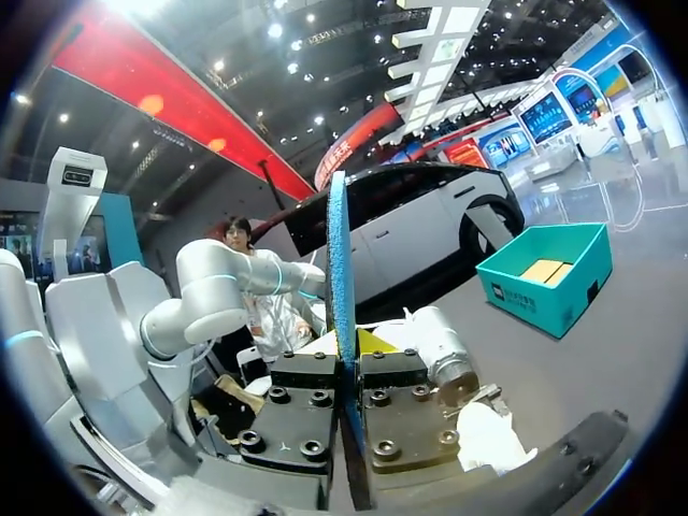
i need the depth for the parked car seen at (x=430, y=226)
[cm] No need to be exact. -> Roughly 266cm from the viewpoint.
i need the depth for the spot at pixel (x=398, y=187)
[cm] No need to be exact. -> Roughly 277cm from the viewpoint.
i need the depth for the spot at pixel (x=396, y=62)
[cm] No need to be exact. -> Roughly 471cm from the viewpoint.
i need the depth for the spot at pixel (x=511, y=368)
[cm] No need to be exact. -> Roughly 35cm from the viewpoint.
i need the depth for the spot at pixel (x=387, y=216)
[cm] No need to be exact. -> Roughly 270cm from the viewpoint.
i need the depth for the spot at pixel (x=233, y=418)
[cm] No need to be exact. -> Roughly 131cm from the viewpoint.
